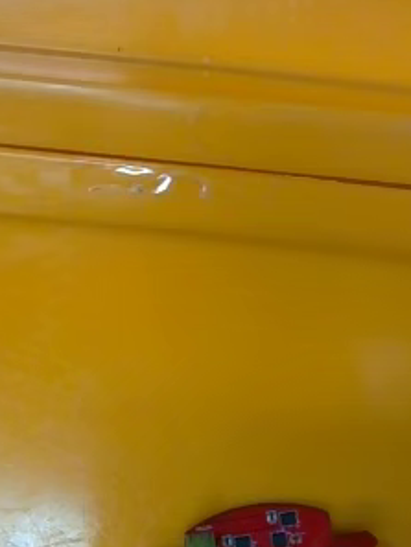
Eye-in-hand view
**Question:** From where this photo was taken, how far away is the spot at pixel (181, 293) in mm? Say it as you would aloud.
**Answer:** two hundred thirty-nine millimetres

**Question:** Distance from camera: which is greater, the spot at pixel (216, 10) or the spot at pixel (295, 512)?
**Answer:** the spot at pixel (295, 512)

**Question:** What depth does the camera see the spot at pixel (32, 442) at in mm? Say it as you would aloud.
**Answer:** two hundred fifty-two millimetres

**Question:** Does the spot at pixel (109, 43) or the spot at pixel (32, 199) sit farther from the camera?
**Answer:** the spot at pixel (109, 43)

**Question:** Where along the depth axis is the spot at pixel (305, 170), counting from the camera in mm? Say it as you would aloud.
**Answer:** one hundred sixty-six millimetres

**Question:** How long would a straight line from the spot at pixel (181, 293) to the spot at pixel (295, 512) be in mm? Say it as you would aloud.
**Answer:** ninety-four millimetres

